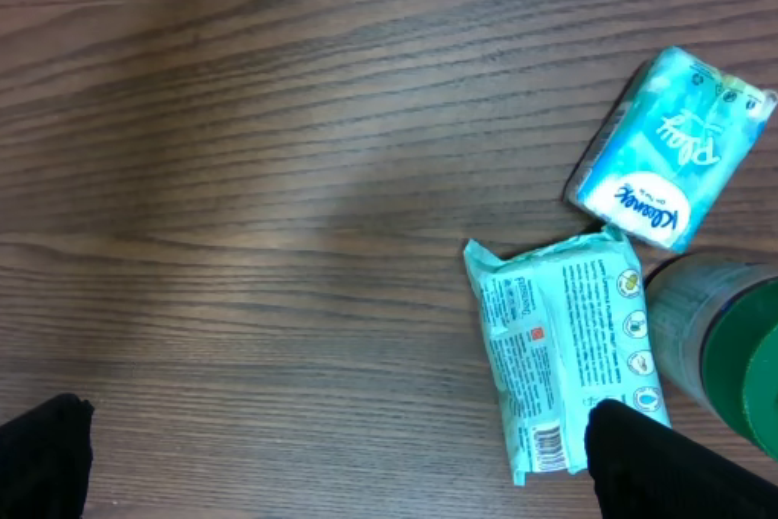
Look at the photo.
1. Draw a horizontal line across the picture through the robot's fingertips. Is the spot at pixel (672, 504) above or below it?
below
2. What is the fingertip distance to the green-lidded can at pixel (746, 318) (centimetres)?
roughly 15.6 centimetres
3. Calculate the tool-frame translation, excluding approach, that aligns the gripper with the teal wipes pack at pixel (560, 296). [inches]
3.6 inches right, 1.7 inches down
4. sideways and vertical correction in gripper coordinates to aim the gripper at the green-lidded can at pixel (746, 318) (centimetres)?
13.7 centimetres right, 2.3 centimetres down
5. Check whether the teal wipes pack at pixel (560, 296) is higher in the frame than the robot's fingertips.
yes
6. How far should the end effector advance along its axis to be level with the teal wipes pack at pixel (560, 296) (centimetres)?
roughly 11.8 centimetres
